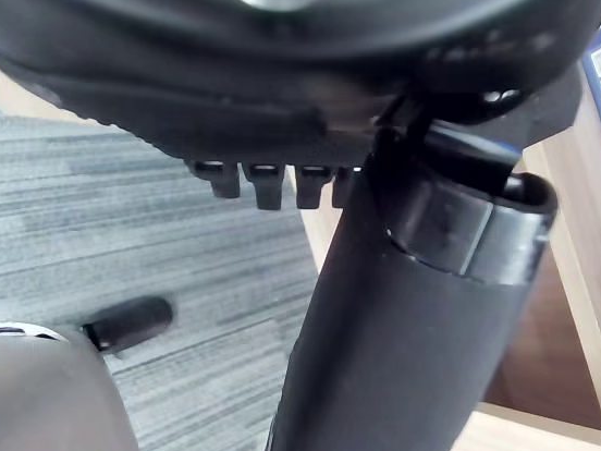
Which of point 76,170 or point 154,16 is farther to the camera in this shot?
point 76,170

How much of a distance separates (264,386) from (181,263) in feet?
0.882

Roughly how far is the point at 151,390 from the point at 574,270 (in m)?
0.581

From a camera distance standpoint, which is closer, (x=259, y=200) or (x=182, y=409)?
(x=259, y=200)

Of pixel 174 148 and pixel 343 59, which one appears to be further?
pixel 174 148

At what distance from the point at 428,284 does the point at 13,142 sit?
68.8cm

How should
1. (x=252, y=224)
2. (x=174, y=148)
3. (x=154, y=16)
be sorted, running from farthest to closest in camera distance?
(x=252, y=224) → (x=174, y=148) → (x=154, y=16)

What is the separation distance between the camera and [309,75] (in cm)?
4.2

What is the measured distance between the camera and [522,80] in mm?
43

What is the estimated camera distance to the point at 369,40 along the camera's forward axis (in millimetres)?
37

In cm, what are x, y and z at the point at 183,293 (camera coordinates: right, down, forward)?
(-20.4, 12.0, 57.1)

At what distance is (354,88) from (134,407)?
0.611 meters

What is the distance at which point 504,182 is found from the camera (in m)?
0.048

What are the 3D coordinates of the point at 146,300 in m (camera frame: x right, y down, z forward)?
(-0.256, 0.125, 0.546)

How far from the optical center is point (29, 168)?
536mm

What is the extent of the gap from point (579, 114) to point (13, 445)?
1.581ft

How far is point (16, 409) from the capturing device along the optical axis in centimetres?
16.7

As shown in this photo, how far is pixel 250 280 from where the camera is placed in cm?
62.0

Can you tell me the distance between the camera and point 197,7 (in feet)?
0.115

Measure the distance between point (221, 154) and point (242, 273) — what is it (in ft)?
1.853

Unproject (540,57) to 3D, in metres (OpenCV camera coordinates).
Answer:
(0.029, -0.020, 0.040)

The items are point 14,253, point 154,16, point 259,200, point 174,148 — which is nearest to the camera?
point 154,16

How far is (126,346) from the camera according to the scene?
515mm
